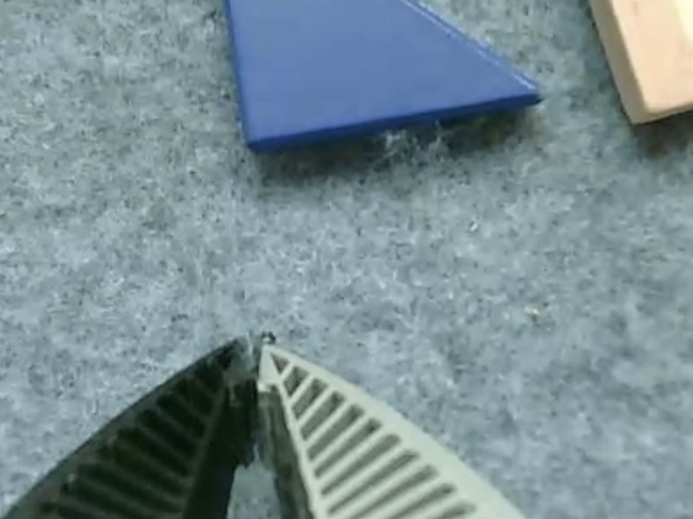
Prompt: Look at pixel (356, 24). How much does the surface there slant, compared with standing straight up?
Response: 90°

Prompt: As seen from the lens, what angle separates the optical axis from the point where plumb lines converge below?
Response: 3°

